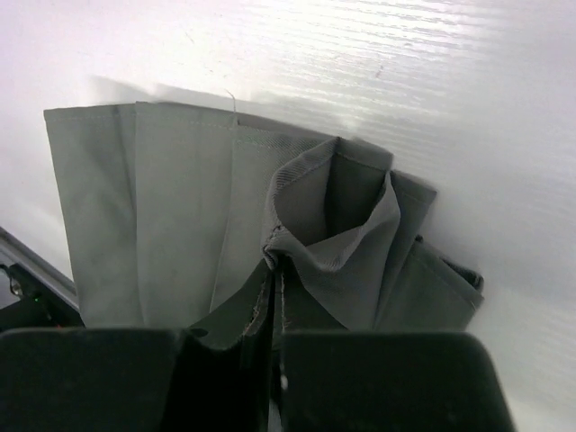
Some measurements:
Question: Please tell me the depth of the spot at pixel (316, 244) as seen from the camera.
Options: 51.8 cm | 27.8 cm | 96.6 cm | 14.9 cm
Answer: 14.9 cm

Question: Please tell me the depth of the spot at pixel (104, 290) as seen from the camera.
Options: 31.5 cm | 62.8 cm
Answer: 31.5 cm

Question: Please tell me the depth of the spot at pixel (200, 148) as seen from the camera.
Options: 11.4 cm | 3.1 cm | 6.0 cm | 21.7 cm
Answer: 21.7 cm

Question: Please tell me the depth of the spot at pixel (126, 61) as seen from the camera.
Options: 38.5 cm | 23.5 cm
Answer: 23.5 cm

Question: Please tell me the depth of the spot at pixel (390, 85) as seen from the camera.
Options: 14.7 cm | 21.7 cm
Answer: 14.7 cm

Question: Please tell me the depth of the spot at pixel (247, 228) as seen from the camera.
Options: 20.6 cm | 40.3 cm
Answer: 20.6 cm

